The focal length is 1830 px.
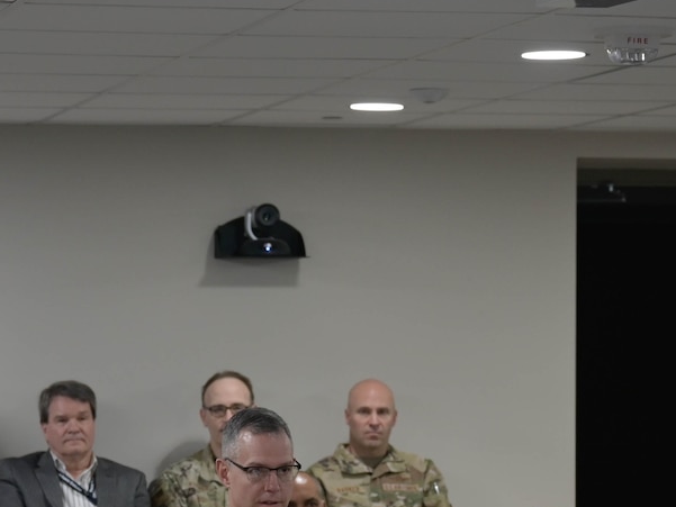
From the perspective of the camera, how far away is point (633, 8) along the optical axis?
564 cm

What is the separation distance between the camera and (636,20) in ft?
19.1

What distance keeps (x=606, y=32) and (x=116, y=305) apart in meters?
3.32

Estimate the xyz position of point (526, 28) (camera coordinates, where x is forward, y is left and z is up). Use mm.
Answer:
(5969, -610, 723)

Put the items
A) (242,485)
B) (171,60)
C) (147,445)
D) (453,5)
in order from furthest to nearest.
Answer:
(147,445), (171,60), (453,5), (242,485)

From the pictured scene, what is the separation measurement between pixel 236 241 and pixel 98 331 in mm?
770

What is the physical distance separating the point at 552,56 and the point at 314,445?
2764 mm

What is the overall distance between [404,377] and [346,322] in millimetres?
388

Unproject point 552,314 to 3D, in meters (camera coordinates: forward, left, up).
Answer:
(8.93, -1.05, -0.30)

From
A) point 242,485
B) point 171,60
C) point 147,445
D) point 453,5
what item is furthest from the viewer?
point 147,445

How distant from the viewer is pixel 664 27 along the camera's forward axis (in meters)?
5.95

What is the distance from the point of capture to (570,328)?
29.4ft

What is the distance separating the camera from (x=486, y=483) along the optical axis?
8786 millimetres

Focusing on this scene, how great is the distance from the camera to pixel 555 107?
7894 millimetres

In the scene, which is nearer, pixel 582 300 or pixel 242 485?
pixel 242 485

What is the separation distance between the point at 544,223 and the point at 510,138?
17.4 inches

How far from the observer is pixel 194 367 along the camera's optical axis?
8576 millimetres

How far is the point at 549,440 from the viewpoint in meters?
8.86

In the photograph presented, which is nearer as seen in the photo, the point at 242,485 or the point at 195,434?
the point at 242,485

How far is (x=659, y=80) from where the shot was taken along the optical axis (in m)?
7.10

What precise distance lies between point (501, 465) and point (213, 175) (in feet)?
6.45

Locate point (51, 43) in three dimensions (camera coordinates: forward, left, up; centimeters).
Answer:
(622, 97, 71)

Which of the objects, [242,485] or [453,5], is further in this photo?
[453,5]
